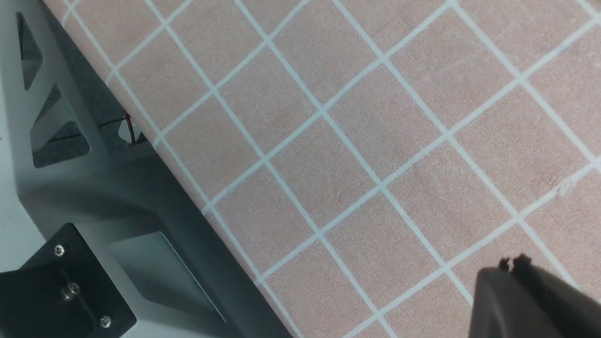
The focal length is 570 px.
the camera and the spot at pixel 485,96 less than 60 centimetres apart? yes
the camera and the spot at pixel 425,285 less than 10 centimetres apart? no
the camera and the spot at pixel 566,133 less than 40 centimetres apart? yes
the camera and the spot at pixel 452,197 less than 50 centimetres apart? yes
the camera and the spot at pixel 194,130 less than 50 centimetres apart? yes
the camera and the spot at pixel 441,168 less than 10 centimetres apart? no
